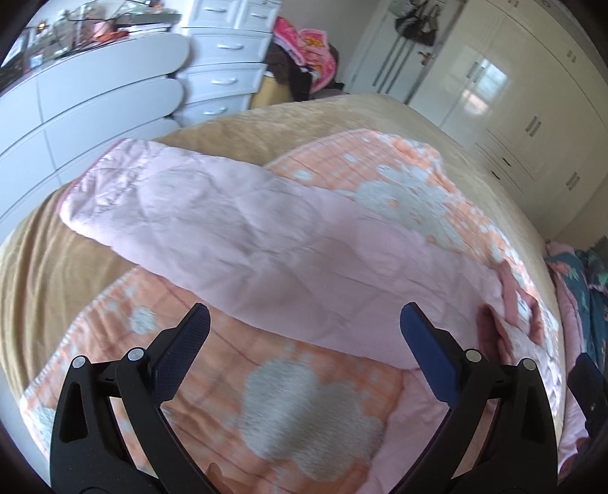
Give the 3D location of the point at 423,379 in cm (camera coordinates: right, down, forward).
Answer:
(12.1, 13.9, 18.4)

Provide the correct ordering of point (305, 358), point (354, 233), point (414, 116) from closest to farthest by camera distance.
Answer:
point (305, 358) < point (354, 233) < point (414, 116)

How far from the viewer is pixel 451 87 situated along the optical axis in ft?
5.191

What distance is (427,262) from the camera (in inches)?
10.43

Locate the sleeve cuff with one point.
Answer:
(98, 174)

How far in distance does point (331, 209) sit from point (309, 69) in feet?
5.187

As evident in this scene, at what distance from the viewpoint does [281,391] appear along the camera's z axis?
0.155m

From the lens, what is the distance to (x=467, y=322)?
235mm

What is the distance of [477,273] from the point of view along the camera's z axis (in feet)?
1.024

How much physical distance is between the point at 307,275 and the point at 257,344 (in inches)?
2.78

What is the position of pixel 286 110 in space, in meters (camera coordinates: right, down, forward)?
(-0.041, -0.304, 0.480)

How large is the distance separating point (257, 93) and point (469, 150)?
2.109 meters

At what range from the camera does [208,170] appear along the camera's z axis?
0.232m

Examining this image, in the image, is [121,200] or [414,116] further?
[414,116]

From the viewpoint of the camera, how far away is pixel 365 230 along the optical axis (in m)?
0.253

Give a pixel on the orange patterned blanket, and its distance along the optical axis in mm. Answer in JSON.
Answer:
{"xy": [304, 398], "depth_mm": 155}

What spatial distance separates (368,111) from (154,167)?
706mm

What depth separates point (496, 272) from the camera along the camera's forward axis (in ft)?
1.142

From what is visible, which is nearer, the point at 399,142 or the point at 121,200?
the point at 121,200
